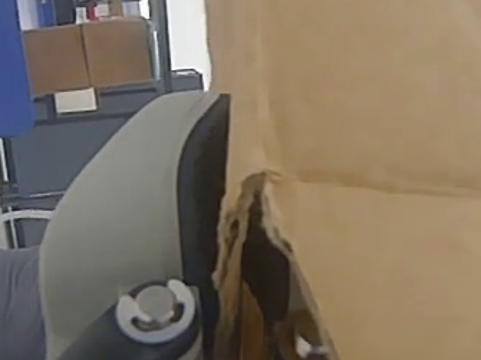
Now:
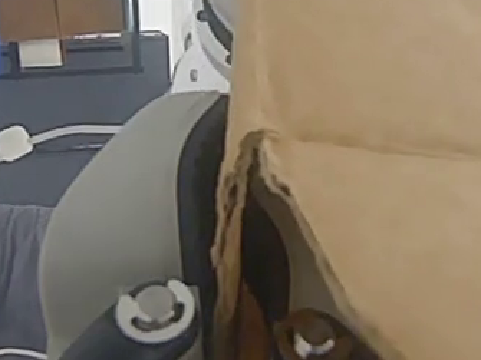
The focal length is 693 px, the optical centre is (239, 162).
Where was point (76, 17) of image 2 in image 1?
[106, 67]
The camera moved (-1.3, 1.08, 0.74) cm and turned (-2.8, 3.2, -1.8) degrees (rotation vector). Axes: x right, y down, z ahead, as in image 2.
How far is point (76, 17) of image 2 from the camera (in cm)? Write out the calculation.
Same point in image 1: (106, 67)
Lens distortion: small
With the camera's turn undone = (106, 67) rotated by (2.8, -3.2, 1.8) degrees = (68, 26)
Disparity in y = 26 - 17 = 9 px, too small to triangulate
Depth ≈ 86.7 cm
